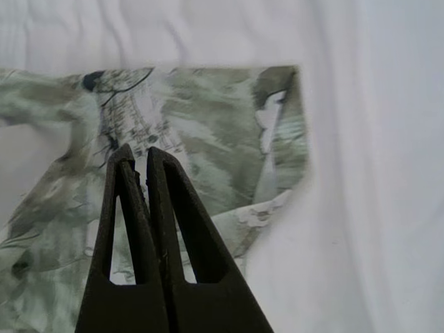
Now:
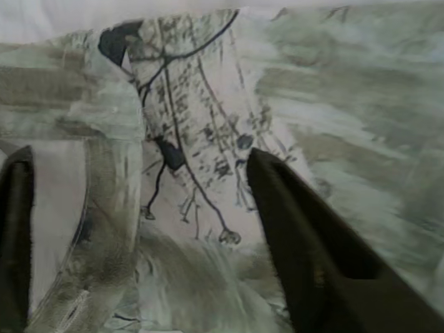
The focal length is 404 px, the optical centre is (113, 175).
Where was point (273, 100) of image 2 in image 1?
[170, 117]
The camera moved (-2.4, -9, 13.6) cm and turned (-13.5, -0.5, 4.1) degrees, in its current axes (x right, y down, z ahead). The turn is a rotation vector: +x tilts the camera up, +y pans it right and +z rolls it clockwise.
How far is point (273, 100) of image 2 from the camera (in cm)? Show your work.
Same point in image 1: (170, 117)
Lens distortion: small
Corrected for the turn = (170, 117) rotated by (13.5, 0.5, -4.1) degrees = (169, 10)
Parallax in x = 169 - 273 = -104 px
Pixels from centre = 169 - 113 = 56 px
Depth = (focal length * move right - pixels from centre * move ahead) / parallax = (404 * (-2.4) - 56 * 13.6) / (-104) = (-969.6 - 761.6) / (-104) = -1731.2 / (-104) = 16.6 cm
